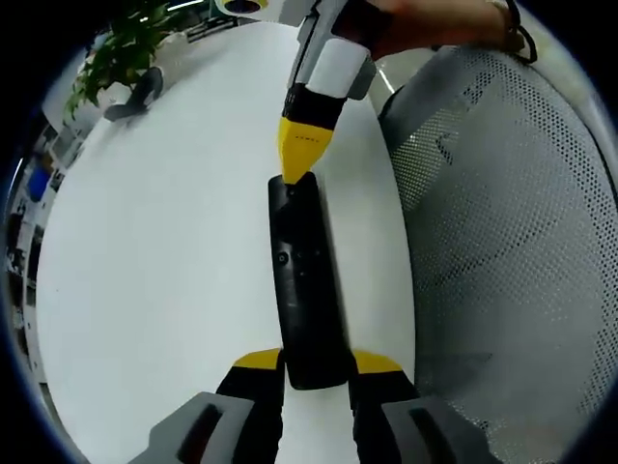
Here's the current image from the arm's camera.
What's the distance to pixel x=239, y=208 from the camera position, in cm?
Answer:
roughly 15.6 cm
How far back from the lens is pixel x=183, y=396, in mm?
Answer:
roughly 109 mm
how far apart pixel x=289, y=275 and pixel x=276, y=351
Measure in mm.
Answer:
roughly 44 mm
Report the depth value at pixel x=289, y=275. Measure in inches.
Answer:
roughly 4.5 in
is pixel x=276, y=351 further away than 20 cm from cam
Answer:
nope
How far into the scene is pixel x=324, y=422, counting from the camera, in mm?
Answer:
roughly 107 mm
